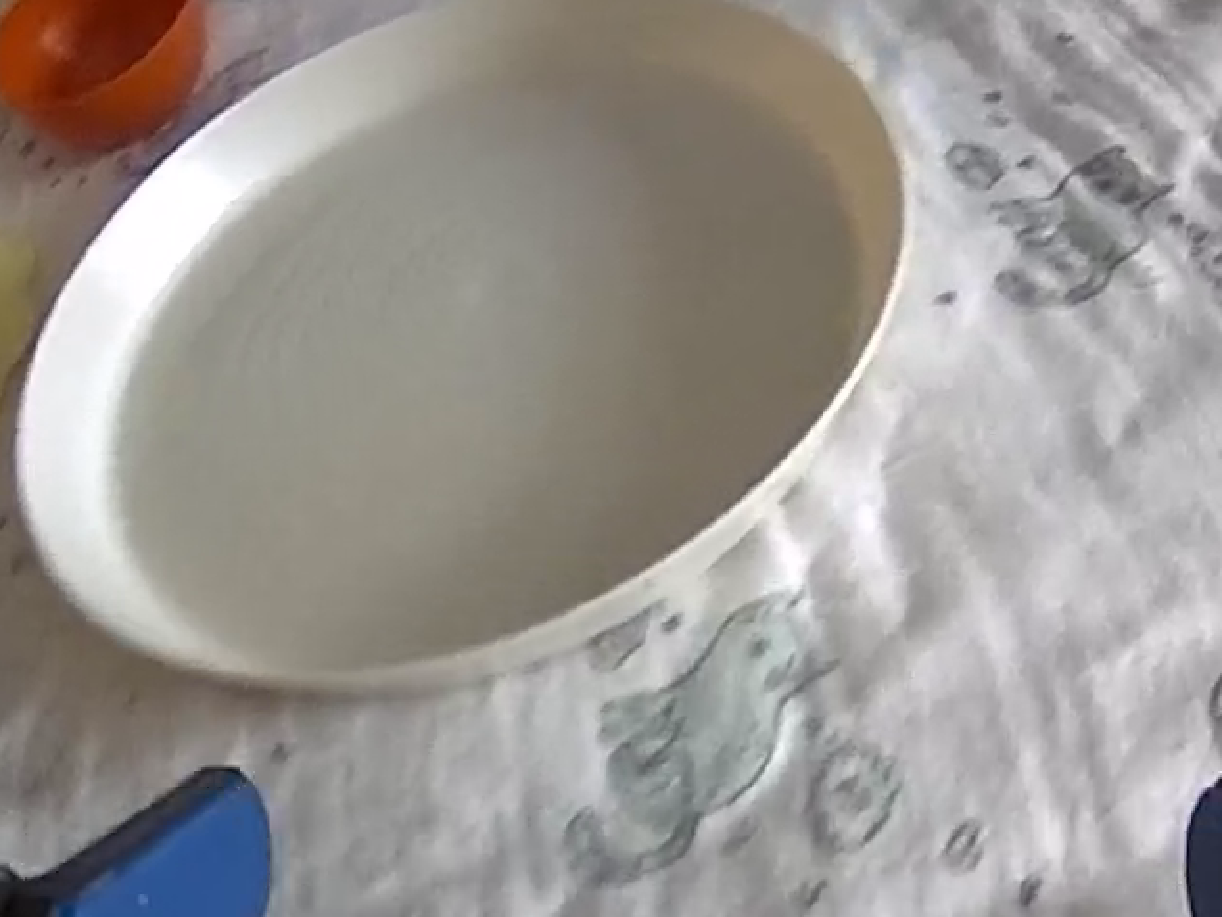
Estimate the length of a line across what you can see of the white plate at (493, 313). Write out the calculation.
Physical span ~ 18.5 cm
Edge pixels: (45, 561), (881, 119)
Apparent span = sqrt((881 - 45)**2 + (561 - 119)**2) = 946 px
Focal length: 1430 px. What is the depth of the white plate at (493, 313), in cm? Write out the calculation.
Depth = focal length * physical span / apparent span = 1430 * 18.5 / 946 = 28.0 cm
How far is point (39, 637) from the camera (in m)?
0.262
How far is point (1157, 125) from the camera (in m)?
0.286
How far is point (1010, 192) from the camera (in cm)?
28.2
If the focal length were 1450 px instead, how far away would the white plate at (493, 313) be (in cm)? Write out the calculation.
Depth = focal length * physical span / apparent span = 1450 * 18.5 / 946 = 28.4 cm
